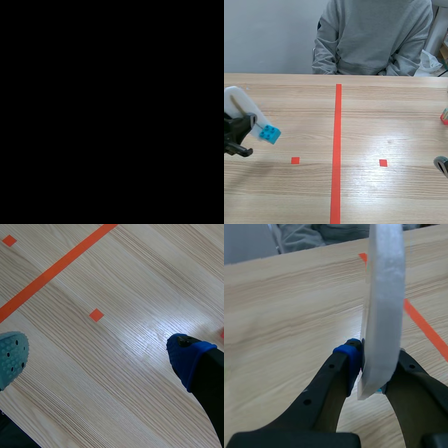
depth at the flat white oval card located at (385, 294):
6.4 cm
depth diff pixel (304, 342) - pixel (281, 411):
6.0 cm
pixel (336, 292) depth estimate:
35.1 cm
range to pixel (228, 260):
82.8 cm
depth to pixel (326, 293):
35.1 cm
